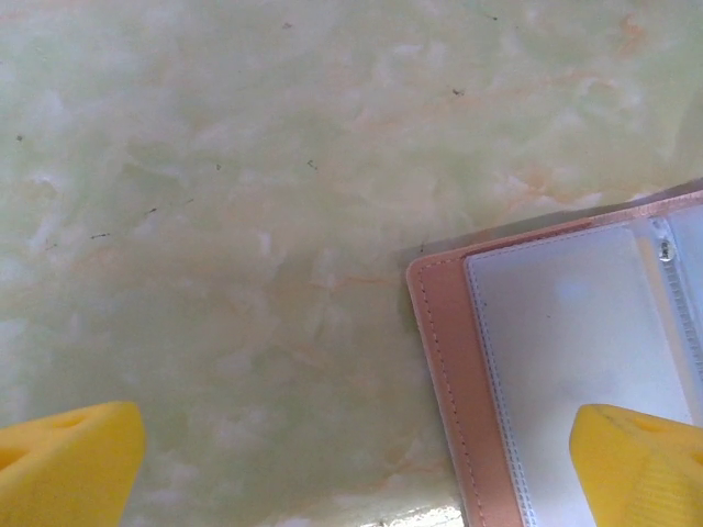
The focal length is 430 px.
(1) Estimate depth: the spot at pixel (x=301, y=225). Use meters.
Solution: 0.133 meters.
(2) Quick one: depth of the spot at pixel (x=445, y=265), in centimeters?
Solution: 13.3 centimeters.
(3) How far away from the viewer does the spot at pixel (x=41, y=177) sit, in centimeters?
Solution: 13.1 centimeters.
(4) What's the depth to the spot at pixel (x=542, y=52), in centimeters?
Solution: 14.4 centimeters.
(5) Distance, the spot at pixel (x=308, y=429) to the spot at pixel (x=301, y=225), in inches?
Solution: 2.4 inches.
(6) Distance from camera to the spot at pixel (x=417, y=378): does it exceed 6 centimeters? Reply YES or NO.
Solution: YES.
